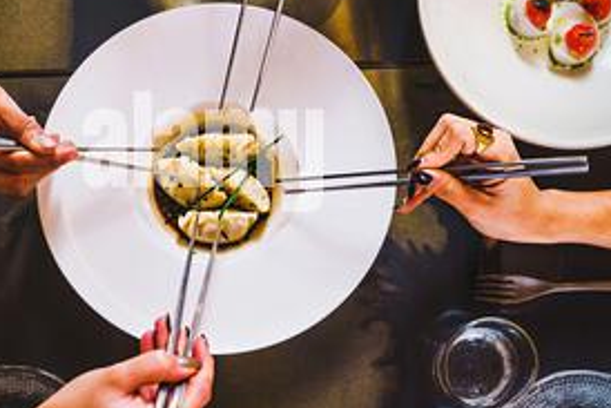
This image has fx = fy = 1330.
Operator: In this picture, how far from the camera is the pair of chopsticks at column 456, row 170?
Robot: 101.5 centimetres.
Operator: Has the black chopstick at column 453, row 168 got more than 40 centimetres of space between it and the camera? Reply YES or NO.
Robot: YES.
Operator: What is the depth value of the white round plate at column 288, row 241?
Robot: 103.3 centimetres.
Operator: What distance separates the spot at pixel column 513, row 295 from the camera?
Robot: 105.7 centimetres.
